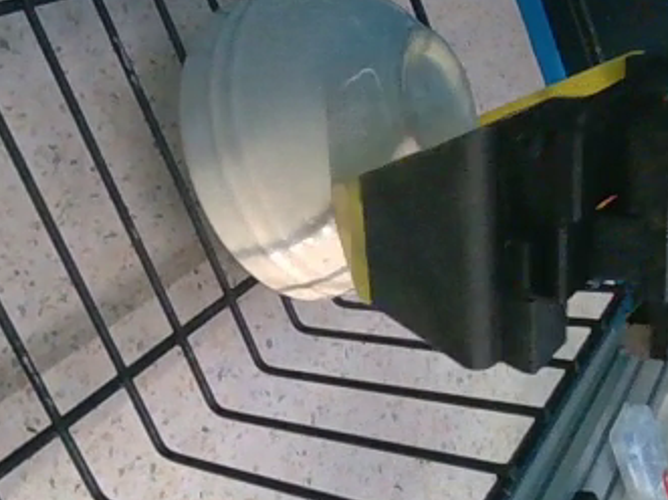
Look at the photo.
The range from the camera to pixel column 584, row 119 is 6.8 inches.
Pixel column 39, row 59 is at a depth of 9.8 inches.
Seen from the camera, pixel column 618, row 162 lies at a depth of 7.1 inches.
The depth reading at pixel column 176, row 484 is 10.3 inches.
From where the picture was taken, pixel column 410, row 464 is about 14.4 inches away.
